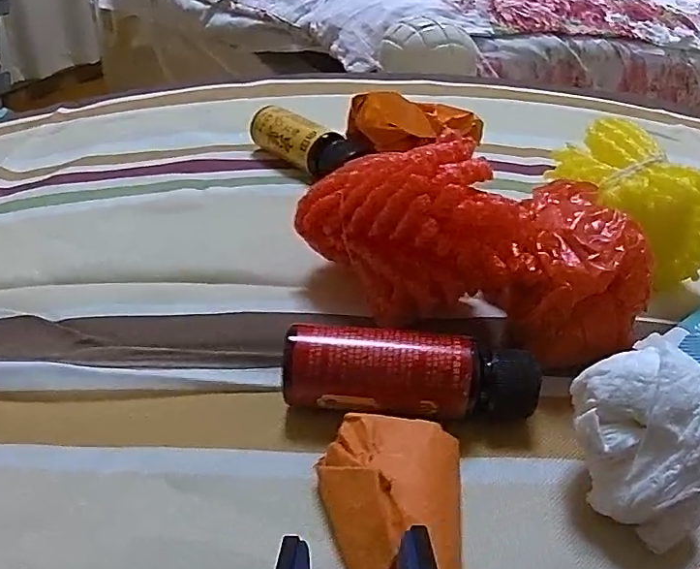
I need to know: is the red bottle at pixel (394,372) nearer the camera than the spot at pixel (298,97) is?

Yes

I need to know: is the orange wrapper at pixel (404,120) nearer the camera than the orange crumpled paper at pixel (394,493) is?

No

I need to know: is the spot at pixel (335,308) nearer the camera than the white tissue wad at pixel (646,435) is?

No

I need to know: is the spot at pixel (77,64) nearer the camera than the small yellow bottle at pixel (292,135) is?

No

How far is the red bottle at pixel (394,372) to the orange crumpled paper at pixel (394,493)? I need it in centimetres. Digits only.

3.5

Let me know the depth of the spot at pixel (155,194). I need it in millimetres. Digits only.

273

